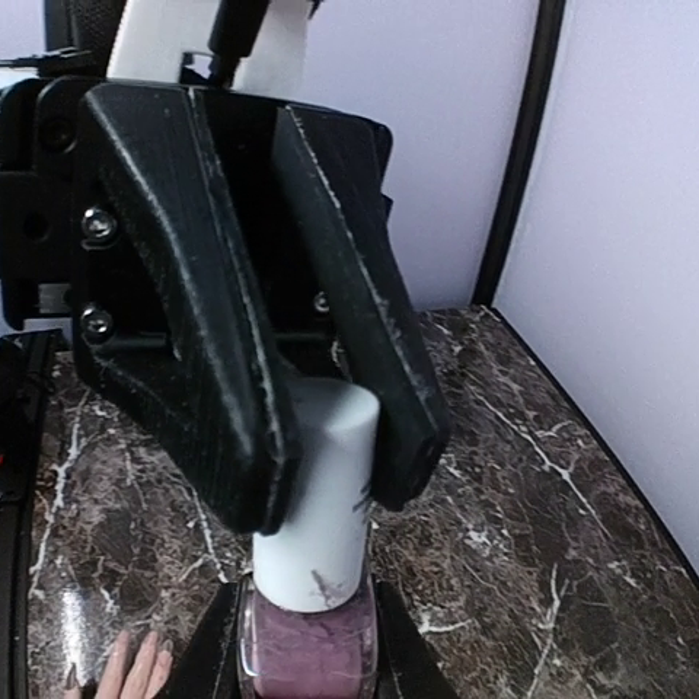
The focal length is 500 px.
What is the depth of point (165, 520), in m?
0.479
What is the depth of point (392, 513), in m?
0.505
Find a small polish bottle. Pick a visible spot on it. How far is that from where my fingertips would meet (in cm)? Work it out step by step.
Where the fingertips would meet: at (305, 604), depth ≈ 9.4 cm
Small polish bottle: at (306, 629), depth ≈ 6.5 cm
Ahead = object depth - fingertip depth = 6.5 - 9.4 = -2.9 cm
Right of the fingertips ≈ 0.0 cm
Down from the fingertips ≈ -1.2 cm
Straight-line distance = √(ahead² + right² + down²) = √((-2.9)² + 0.0² + (-1.2)²) = 3.1 cm
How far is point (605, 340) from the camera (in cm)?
61.2
